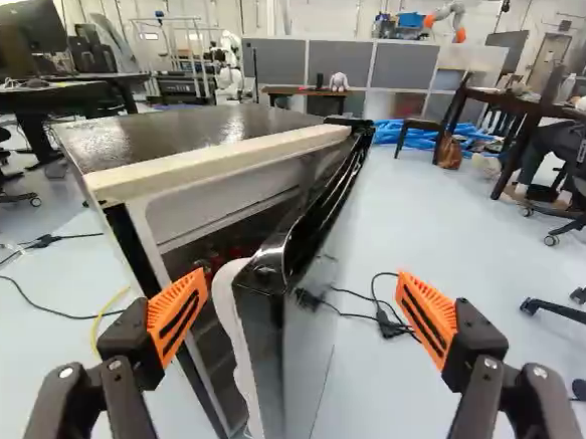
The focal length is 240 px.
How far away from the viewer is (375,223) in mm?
1699

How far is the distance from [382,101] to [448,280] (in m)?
2.990

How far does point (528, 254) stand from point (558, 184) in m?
1.045

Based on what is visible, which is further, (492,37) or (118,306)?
(492,37)

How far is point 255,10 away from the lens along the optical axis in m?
5.677

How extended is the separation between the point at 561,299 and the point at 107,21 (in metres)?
7.703

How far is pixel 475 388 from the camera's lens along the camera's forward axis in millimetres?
90

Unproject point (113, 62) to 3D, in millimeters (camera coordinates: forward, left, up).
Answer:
(2570, 1887, 1645)

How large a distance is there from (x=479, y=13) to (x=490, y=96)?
605.6 cm

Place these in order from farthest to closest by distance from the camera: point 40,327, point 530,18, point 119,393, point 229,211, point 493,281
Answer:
point 530,18 > point 493,281 > point 40,327 > point 229,211 > point 119,393

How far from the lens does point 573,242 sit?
1.526m

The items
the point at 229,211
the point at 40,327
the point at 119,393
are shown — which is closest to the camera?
the point at 119,393

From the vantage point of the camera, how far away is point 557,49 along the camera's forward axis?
5.193 m

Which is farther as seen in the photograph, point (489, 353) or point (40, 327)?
point (40, 327)

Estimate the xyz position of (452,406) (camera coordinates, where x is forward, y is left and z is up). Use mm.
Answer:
(730, -516, -605)

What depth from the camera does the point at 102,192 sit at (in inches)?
9.36

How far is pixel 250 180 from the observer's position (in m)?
0.469

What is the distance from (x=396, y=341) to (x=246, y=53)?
11.009 feet

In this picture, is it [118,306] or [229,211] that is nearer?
[229,211]

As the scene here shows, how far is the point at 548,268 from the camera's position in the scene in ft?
4.289

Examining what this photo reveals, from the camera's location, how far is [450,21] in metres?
3.171

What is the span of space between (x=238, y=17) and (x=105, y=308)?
6.890m

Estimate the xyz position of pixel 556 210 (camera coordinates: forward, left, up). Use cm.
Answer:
(173.7, -202.7, 7.1)
